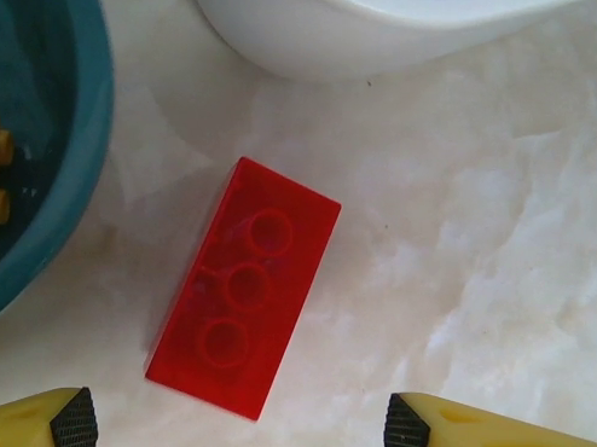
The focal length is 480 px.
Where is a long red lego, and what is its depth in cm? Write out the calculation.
Location: (241, 297)
Edges: (201, 398), (288, 179)
Size in pixels = sqrt((288 - 201)**2 + (398 - 179)**2) = 236 px
Real size ~ 6.2 cm
Depth = focal length * real size / size in pixels = 480 * 6.2 / 236 = 12.6 cm
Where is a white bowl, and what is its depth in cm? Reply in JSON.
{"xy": [308, 19], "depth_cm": 11.0}
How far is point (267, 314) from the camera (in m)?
0.13
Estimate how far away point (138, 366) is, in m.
0.14
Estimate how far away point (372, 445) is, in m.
0.15
